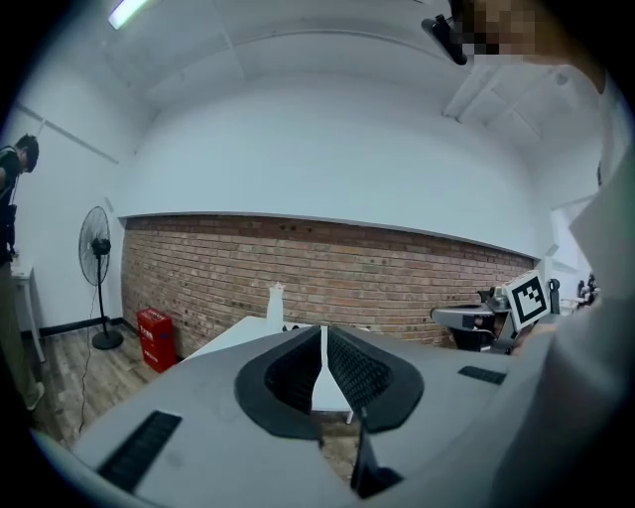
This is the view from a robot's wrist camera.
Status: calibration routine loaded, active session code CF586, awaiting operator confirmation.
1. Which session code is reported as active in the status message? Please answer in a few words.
Session code CF586
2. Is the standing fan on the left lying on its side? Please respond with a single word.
No
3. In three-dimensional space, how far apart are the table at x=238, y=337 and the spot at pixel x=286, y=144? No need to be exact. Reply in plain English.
~124 cm
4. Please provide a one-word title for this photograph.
Gripper
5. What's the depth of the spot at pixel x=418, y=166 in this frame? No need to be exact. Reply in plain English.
90 cm, roughly.
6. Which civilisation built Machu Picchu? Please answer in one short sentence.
The Inca civilisation built Machu Picchu.
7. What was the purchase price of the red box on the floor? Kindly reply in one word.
Unknown
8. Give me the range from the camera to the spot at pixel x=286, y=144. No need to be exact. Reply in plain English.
92 cm, roughly.
